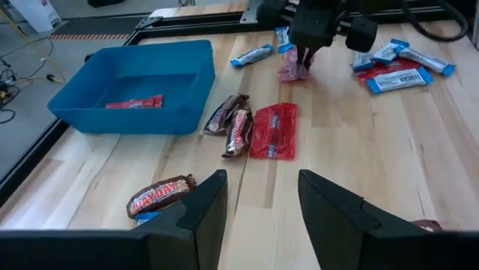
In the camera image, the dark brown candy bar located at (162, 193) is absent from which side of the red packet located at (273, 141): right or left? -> right
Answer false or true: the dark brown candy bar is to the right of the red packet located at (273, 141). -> false
